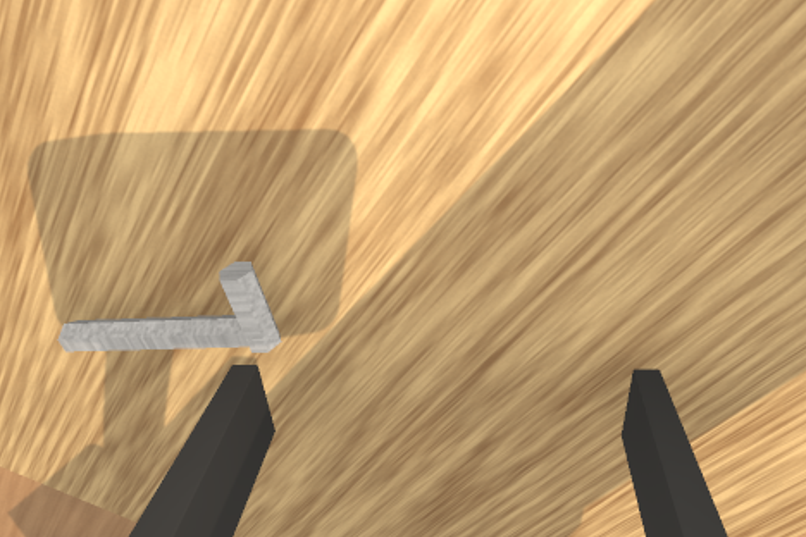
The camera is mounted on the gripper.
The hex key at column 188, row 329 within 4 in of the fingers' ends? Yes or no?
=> yes
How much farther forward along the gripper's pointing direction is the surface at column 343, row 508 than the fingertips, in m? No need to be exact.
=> Looks like 0.01 m.
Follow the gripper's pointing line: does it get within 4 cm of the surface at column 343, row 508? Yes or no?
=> no
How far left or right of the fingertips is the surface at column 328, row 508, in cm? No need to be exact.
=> Probably 4 cm to the left.
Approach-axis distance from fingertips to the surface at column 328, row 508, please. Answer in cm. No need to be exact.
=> About 1 cm along the axis.
